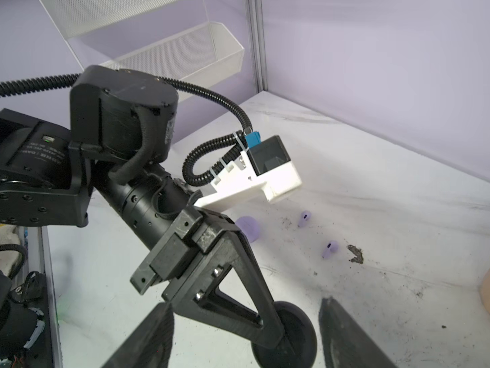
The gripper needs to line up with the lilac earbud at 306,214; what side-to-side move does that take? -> Right by 0.121 m
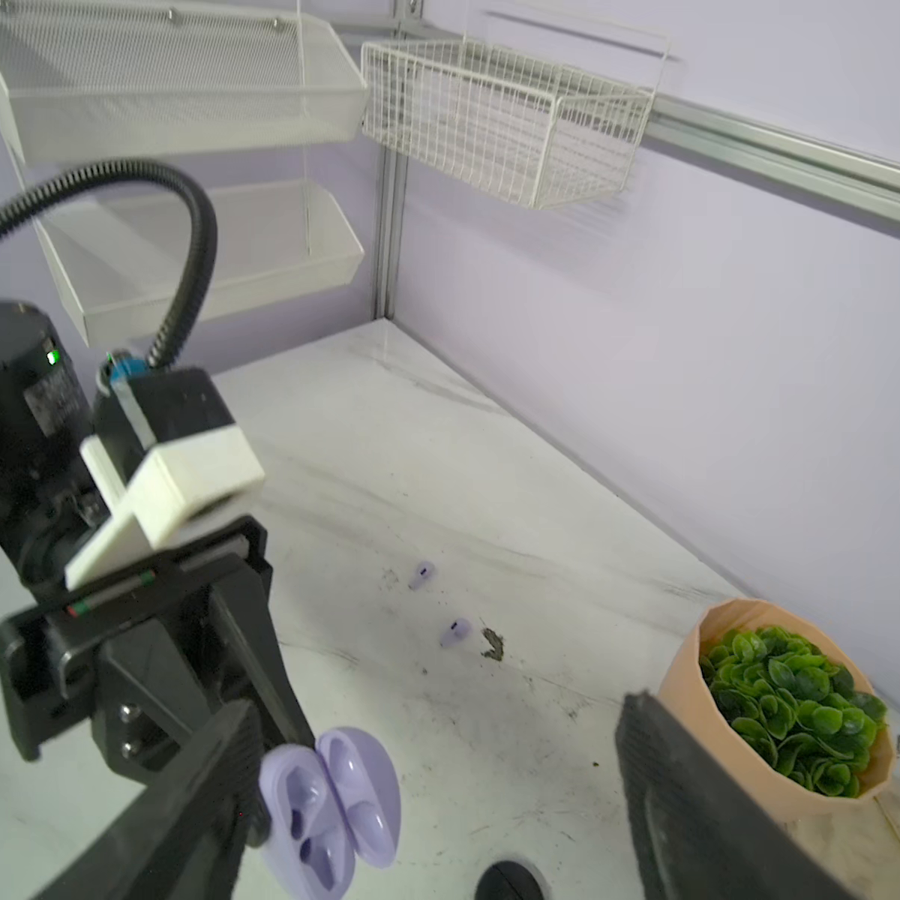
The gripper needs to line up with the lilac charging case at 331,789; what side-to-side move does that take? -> Left by 0.034 m
